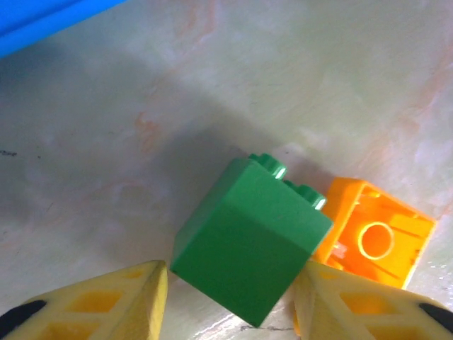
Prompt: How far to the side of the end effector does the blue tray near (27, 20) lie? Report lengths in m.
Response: Around 0.054 m left.

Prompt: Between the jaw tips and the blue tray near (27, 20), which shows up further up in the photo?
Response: The blue tray near (27, 20) is further up in the photo.

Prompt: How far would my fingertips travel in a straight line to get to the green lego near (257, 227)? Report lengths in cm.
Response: Approximately 2.3 cm.

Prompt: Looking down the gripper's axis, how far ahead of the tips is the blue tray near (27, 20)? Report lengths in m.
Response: Estimated 0.012 m.

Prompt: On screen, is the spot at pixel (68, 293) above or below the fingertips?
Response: The spot at pixel (68, 293) appears below the fingertips in the camera image.

